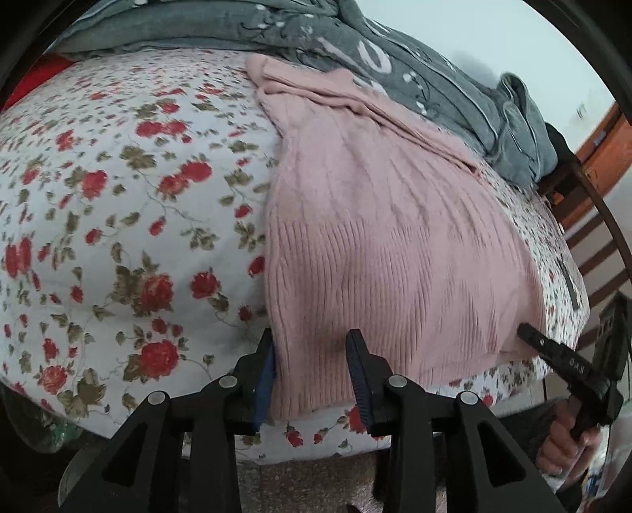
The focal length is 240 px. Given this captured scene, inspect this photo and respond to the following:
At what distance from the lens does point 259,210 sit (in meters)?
0.125

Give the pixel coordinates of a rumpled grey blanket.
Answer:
[395,59]

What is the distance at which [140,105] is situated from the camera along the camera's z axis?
0.134 m

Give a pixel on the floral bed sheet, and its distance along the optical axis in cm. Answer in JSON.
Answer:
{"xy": [119, 197], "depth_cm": 9.9}

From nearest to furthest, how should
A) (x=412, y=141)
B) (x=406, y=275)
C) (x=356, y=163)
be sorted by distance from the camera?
(x=406, y=275) → (x=356, y=163) → (x=412, y=141)

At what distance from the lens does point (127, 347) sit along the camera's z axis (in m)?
0.096

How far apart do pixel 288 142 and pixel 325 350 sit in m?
0.135

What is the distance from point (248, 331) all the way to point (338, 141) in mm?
160

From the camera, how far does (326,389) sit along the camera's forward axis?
4.61 inches

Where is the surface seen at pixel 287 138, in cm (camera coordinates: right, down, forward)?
(-1.8, -9.8, 15.4)

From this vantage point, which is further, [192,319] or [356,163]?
[356,163]

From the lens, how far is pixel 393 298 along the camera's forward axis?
0.446ft

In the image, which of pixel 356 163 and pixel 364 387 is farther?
pixel 356 163

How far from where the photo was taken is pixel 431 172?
0.209 m

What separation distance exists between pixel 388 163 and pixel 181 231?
16.5 cm

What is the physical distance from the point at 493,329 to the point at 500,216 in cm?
16.2

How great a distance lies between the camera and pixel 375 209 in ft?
0.479

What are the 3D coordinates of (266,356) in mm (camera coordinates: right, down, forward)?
(-18, 33, 90)

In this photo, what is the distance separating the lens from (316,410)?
0.118m

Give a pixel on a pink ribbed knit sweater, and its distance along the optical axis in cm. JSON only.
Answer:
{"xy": [395, 237], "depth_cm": 14.7}
